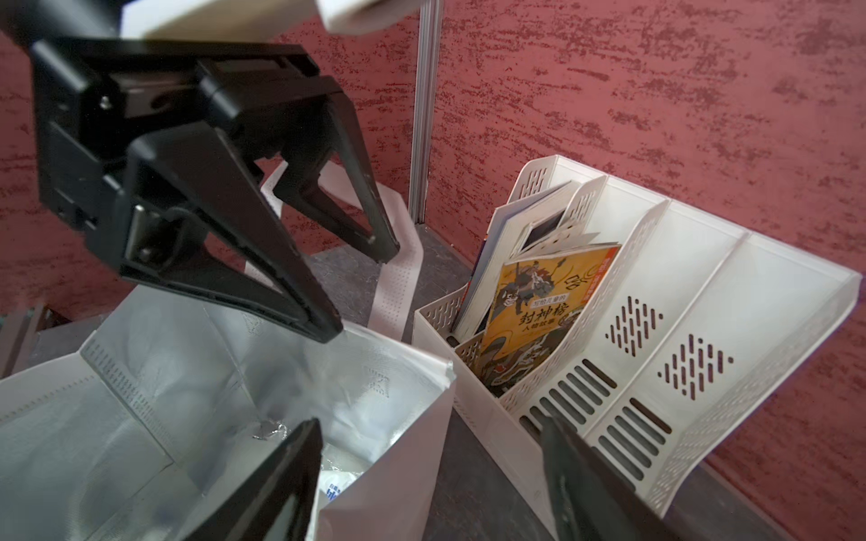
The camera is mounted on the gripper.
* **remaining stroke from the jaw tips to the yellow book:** 0.240 m
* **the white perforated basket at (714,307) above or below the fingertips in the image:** above
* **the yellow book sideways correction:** right by 0.134 m
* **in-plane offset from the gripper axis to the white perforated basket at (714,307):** right by 0.342 m, then down by 0.117 m
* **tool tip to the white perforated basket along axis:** 0.245 m
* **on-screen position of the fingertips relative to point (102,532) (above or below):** above
